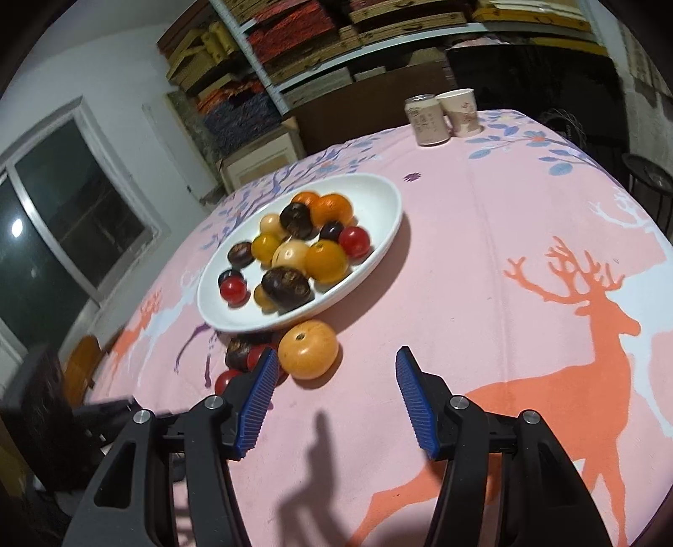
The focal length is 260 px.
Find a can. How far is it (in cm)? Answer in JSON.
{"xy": [425, 120], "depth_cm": 35.6}
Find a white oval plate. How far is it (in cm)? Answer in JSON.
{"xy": [379, 198], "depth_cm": 28.0}
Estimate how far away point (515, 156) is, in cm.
25.8
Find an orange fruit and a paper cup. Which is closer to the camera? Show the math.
Orange fruit: at (308, 349), depth: about 16.6 cm
Paper cup: at (461, 112), depth: about 33.1 cm
Compare the depths: 16.6 < 33.1
Answer: orange fruit
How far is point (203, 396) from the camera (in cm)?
21.0
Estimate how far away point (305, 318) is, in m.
0.19
